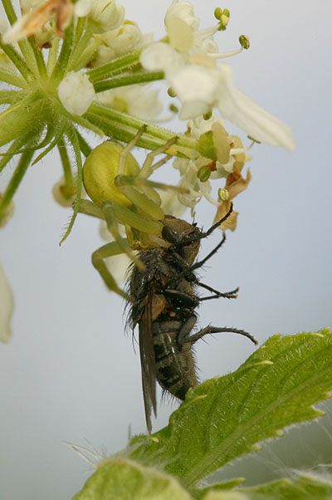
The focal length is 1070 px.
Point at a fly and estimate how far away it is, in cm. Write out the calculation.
Pixel: (171, 311)
Edge pixels: (149, 432), (181, 221)
Span in the image = sqrt((181 - 149)**2 + (432 - 221)**2) = 213 px
True span ~ 1.3 cm
Distance from the camera = focal length * true span / span in the image = 1070 * 1.3 / 213 = 6.5 cm
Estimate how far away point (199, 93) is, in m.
0.052
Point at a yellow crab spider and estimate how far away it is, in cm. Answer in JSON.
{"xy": [124, 200], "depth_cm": 6.3}
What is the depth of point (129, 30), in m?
0.064
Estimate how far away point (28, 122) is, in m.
0.061
